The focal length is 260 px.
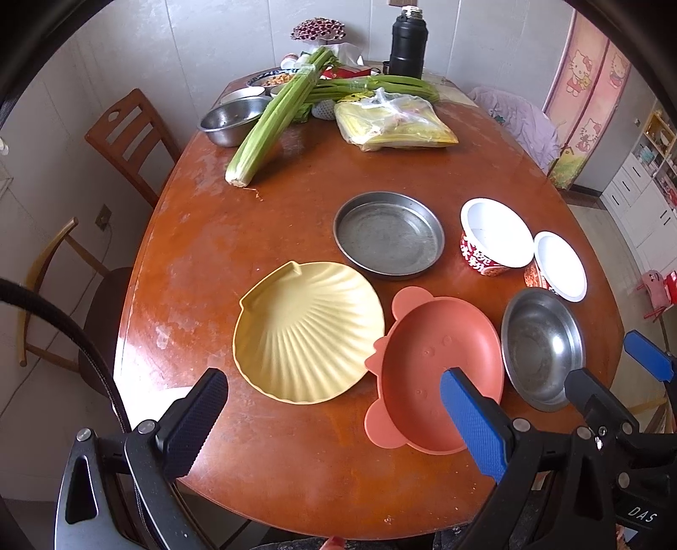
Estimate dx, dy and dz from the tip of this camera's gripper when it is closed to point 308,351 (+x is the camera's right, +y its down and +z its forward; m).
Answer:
(-0.027, 0.021, 0.124)

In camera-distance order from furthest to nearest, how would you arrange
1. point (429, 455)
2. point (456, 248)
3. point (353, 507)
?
point (456, 248) → point (429, 455) → point (353, 507)

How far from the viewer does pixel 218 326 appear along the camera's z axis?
0.901 ft

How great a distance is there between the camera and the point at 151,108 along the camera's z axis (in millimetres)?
707

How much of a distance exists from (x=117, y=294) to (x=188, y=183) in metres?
0.548

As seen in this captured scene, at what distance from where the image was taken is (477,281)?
295 mm

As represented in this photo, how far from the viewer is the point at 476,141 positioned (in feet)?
1.498

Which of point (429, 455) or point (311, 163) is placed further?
point (311, 163)

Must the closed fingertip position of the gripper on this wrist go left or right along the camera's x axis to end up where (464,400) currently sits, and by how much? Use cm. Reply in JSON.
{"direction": "right", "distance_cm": 5.0}

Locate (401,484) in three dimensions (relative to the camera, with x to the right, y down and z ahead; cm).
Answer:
(6.4, 18.4, 19.9)

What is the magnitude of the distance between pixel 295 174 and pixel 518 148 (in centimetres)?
56.7

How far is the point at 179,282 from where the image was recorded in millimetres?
301

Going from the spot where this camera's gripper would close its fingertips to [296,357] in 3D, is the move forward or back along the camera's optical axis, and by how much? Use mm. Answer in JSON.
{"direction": "forward", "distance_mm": 121}

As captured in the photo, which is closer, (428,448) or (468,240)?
(428,448)

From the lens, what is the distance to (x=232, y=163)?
349 mm

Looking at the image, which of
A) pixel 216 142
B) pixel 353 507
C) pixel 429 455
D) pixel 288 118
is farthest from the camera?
pixel 216 142

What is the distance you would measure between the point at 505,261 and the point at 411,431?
0.208 meters

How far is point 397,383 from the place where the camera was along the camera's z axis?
23.9cm

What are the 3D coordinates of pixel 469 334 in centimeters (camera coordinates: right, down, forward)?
(14.5, 4.2, 25.4)

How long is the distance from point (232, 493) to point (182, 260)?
0.301 meters

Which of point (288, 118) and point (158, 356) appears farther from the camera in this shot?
point (288, 118)

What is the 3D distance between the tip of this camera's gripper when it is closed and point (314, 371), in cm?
12.3

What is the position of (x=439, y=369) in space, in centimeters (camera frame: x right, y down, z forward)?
(10.7, 7.6, 24.6)

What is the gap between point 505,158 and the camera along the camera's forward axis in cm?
43.4

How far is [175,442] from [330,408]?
7.48 inches

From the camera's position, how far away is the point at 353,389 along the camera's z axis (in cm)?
24.4

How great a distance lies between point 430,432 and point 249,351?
19.6 cm
